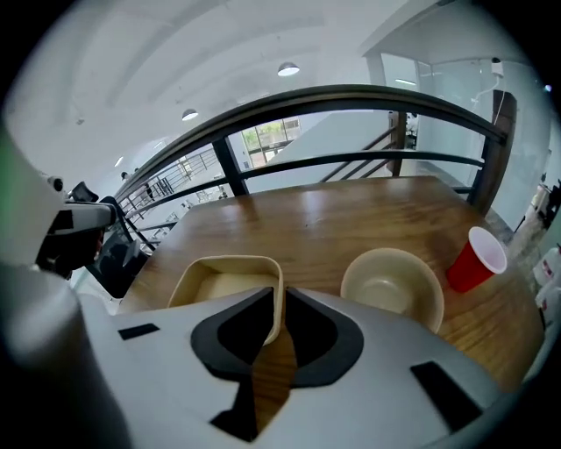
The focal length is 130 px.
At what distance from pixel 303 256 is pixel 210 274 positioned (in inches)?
6.77

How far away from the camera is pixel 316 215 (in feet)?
0.942

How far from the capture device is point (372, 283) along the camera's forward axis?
149 mm

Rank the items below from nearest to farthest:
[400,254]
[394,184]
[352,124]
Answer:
1. [400,254]
2. [394,184]
3. [352,124]

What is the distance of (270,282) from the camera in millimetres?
189

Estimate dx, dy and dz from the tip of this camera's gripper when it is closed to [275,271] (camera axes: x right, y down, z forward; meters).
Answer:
(0.003, 0.018, 0.080)

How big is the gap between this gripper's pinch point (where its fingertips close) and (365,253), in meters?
0.121

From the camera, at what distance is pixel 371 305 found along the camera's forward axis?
0.422ft

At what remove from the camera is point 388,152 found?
379 mm

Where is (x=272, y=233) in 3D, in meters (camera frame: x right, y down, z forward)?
(-0.013, 0.023, 0.275)

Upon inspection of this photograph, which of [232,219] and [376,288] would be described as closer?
[376,288]

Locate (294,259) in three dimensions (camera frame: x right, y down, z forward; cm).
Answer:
(2.6, 6.0, 21.4)

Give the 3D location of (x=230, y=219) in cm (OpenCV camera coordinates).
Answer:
(-13.6, -0.9, 35.9)

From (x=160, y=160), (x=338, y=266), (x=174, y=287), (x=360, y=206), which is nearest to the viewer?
(x=338, y=266)

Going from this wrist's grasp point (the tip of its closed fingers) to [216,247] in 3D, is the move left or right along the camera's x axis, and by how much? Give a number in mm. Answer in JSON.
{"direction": "left", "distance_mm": 131}

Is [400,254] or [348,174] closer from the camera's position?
[400,254]

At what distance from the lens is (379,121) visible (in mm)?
1267

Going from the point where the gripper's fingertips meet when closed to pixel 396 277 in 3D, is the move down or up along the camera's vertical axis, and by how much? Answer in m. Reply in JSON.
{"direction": "down", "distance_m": 0.022}

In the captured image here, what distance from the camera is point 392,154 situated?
380 mm

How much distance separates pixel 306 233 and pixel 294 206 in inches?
4.15

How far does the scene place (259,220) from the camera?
323mm

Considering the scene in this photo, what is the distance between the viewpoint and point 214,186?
564mm

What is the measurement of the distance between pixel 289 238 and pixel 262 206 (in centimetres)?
15.9

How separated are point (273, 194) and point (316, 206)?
0.519 ft

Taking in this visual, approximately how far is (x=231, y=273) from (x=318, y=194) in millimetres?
291

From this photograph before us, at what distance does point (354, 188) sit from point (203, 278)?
16.59 inches

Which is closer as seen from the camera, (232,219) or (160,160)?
(232,219)
